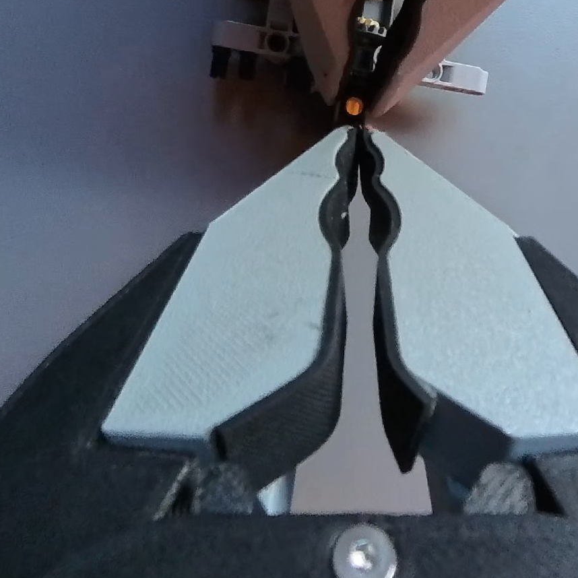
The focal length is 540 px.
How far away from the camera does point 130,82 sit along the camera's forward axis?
0.173 m

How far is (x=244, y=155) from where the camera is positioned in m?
0.177

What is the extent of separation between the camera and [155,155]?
17.7cm

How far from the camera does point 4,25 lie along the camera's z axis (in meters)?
0.169

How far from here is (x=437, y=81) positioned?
15.6 cm

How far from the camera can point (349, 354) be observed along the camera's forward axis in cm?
19.0

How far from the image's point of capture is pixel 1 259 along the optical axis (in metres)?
0.183

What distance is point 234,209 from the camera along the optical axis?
103 mm

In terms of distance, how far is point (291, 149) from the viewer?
177mm
